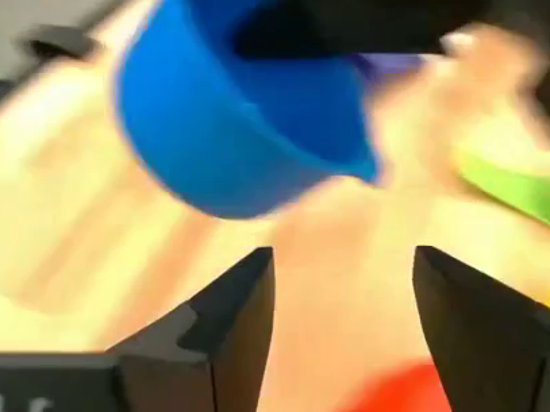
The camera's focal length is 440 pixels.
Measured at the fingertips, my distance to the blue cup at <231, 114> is 4.6 cm.
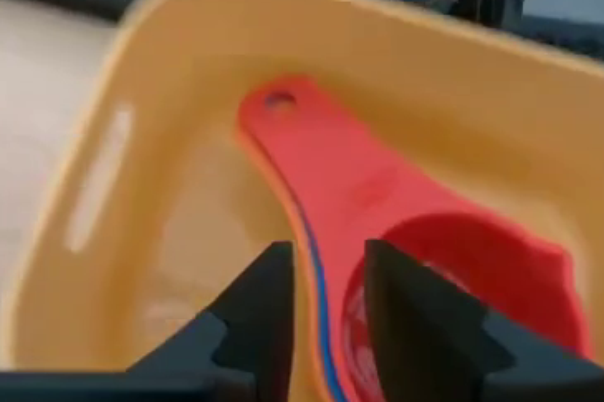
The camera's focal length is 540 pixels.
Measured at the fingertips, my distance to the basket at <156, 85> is 9.2 cm.
